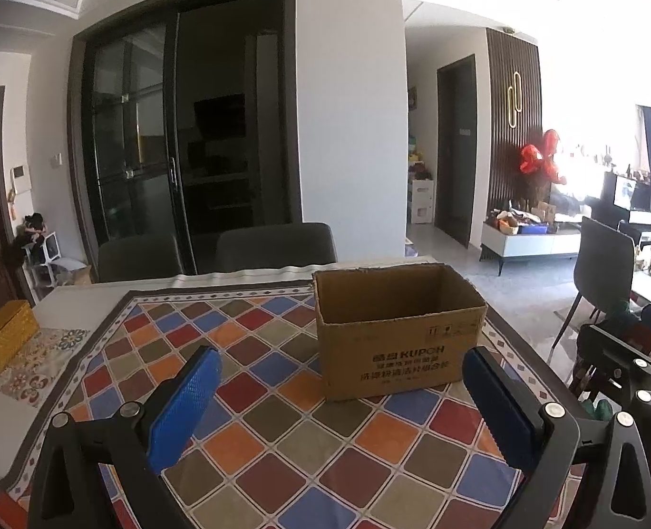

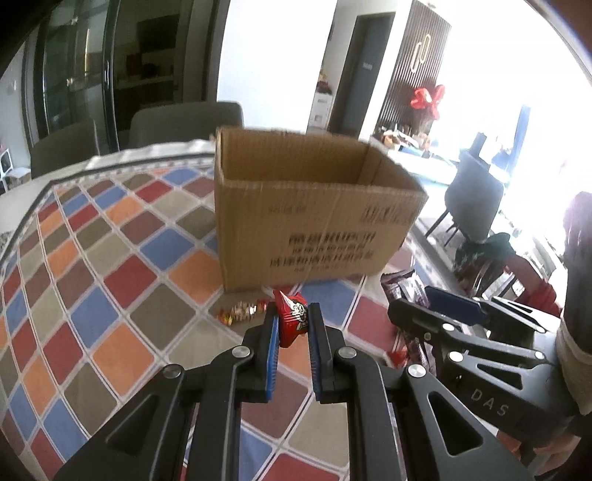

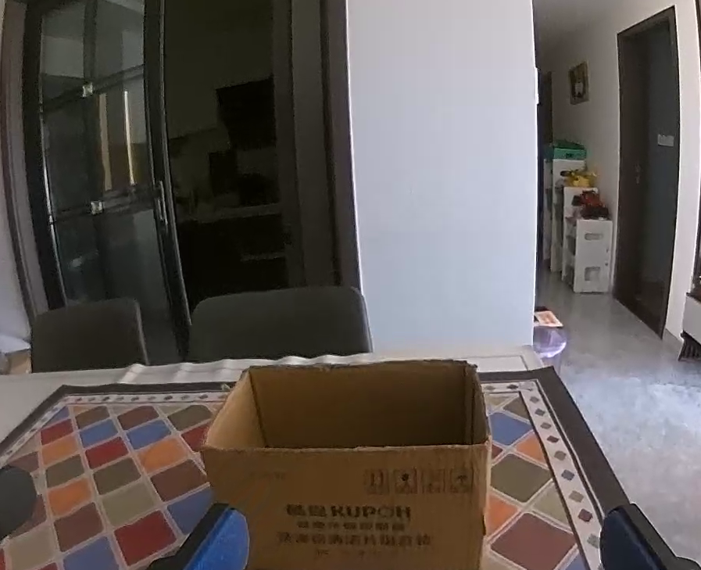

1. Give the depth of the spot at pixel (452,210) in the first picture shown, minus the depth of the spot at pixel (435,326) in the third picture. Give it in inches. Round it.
67 inches
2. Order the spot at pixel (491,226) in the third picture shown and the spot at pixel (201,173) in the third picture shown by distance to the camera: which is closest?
the spot at pixel (491,226) in the third picture shown
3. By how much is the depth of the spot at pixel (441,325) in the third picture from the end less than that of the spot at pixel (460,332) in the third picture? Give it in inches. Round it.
51 inches
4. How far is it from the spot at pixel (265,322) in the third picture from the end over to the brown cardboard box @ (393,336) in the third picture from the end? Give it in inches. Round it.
13 inches
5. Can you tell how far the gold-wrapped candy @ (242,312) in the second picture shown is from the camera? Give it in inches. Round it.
9 inches
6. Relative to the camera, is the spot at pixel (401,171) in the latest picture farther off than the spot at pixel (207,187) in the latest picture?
no
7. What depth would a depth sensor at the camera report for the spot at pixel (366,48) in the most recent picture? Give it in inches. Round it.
56 inches
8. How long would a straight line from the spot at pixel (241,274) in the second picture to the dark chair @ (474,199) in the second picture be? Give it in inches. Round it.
53 inches
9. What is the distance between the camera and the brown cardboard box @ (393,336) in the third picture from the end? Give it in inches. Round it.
14 inches
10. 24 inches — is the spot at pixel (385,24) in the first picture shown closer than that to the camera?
no
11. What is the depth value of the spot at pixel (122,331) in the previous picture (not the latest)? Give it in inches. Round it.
8 inches
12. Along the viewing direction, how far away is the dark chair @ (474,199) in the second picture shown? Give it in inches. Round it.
38 inches
